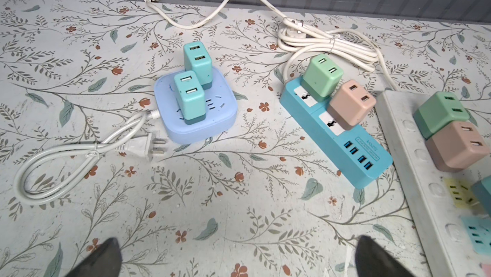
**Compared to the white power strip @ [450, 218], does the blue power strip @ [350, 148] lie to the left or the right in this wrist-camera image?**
left

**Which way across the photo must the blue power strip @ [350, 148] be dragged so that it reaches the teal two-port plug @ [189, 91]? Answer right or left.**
left

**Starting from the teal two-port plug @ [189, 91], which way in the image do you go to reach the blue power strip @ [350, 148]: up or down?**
down

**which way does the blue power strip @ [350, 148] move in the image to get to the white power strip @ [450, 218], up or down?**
down

